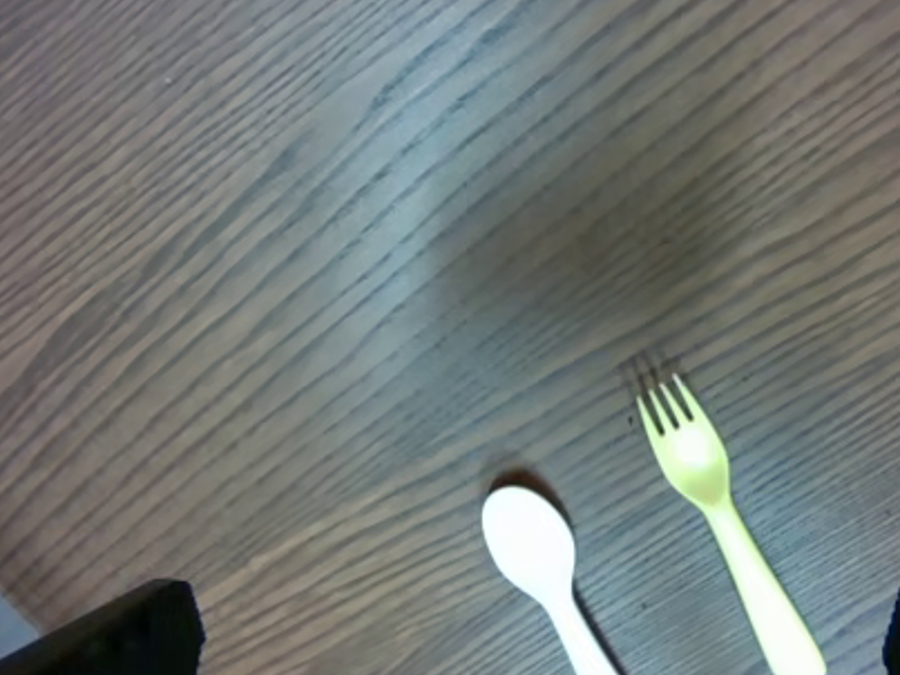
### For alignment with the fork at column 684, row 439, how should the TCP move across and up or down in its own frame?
right by 0.058 m, down by 0.074 m

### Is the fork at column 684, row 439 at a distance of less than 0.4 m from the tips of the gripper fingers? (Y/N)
Y

